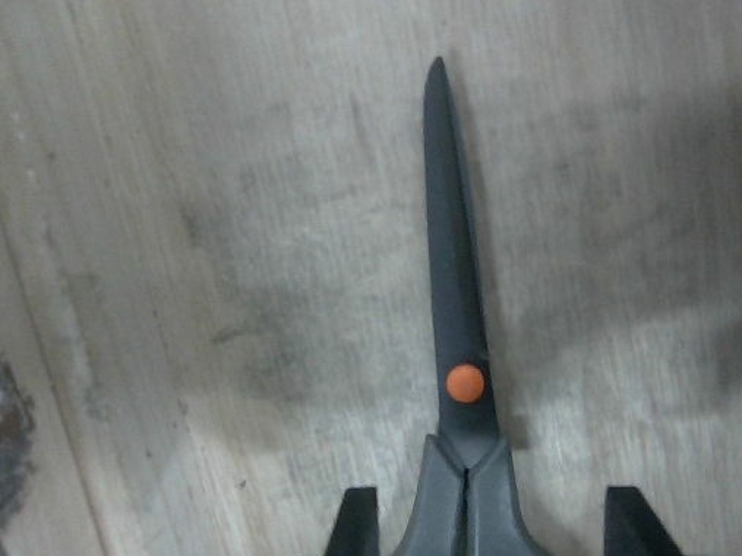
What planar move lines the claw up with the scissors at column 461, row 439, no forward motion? Left by 0.8 centimetres, up by 0.9 centimetres
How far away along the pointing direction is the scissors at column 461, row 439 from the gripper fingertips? Around 2.6 centimetres
